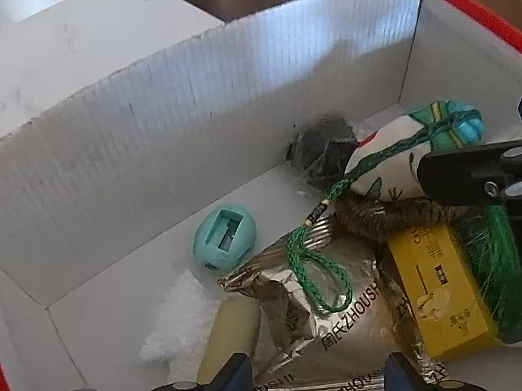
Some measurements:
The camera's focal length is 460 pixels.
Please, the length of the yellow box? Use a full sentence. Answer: Judging from the image, the yellow box is about 0.07 m long.
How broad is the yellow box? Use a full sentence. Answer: To grasp the yellow box, the gripper must open about 0.03 m.
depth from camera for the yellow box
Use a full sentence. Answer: The estimated depth of the yellow box from the camera is 0.20 m.
